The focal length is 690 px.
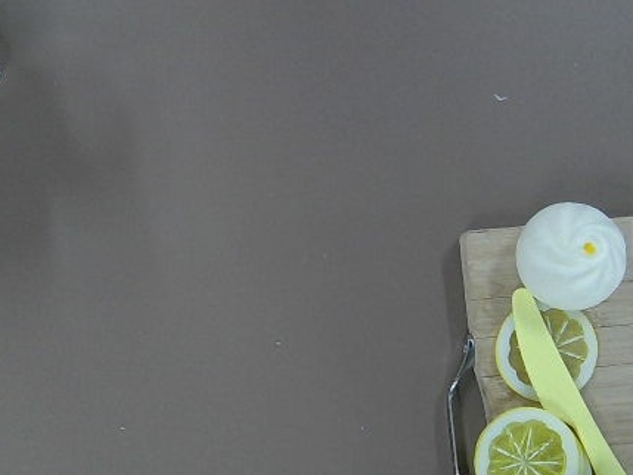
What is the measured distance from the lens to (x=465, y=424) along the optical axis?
392 millimetres

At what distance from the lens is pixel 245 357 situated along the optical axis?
0.396 metres

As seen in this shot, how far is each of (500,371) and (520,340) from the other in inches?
0.80

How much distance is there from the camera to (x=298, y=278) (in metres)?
0.403

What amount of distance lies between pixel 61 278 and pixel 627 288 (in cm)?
32.7

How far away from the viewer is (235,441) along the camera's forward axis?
1.276 feet

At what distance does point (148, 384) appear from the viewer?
39.3cm

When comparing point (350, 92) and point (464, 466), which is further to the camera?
point (350, 92)

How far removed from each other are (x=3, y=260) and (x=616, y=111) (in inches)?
14.77

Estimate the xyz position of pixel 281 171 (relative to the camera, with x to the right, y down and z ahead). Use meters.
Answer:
(-0.021, -0.039, 0.412)

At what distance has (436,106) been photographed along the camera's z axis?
419 millimetres

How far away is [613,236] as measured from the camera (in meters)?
0.360

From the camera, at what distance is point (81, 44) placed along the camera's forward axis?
42.2cm

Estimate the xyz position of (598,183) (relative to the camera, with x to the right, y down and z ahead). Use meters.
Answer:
(0.171, -0.033, 0.414)

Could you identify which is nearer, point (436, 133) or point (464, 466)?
point (464, 466)

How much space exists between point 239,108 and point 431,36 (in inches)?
4.91

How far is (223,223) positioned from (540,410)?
0.208 metres

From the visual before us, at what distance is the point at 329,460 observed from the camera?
388mm

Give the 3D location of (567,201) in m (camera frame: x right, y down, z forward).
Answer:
(0.151, -0.022, 0.412)

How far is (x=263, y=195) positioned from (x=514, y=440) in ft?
0.651
